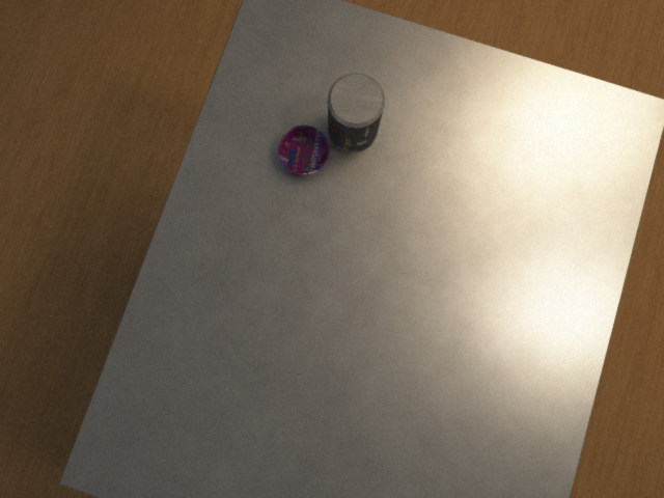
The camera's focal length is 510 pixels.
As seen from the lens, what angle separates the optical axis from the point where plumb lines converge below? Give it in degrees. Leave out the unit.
8
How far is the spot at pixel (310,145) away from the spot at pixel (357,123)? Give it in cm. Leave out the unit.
12.5
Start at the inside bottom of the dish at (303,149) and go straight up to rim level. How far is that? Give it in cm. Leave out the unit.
1.9
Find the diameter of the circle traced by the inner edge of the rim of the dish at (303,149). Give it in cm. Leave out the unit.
7.1
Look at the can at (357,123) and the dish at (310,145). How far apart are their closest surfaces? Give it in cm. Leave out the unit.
0.7
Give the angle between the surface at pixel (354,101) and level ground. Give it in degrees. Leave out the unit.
0
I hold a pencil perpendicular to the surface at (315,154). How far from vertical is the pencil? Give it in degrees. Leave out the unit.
1
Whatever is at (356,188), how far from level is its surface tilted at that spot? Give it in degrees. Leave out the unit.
0
